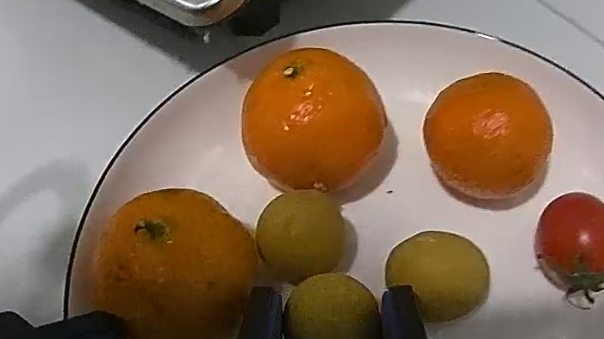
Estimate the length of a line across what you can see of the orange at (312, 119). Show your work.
Real size ≈ 4.2 cm
Opposite edges: (241, 115), (385, 124)
Size in pixels = sqrt((385 - 241)^2 + (124 - 115)^2) = 144 px
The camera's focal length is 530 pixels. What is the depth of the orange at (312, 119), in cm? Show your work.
Distance from the camera = focal length * real size / size in pixels = 530 * 4.2 / 144 = 15.5 cm
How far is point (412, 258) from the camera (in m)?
0.13
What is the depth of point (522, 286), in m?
0.15
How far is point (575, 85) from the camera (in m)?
0.16
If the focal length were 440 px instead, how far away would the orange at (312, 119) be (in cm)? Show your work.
Distance from the camera = focal length * real size / size in pixels = 440 * 4.2 / 144 = 12.8 cm
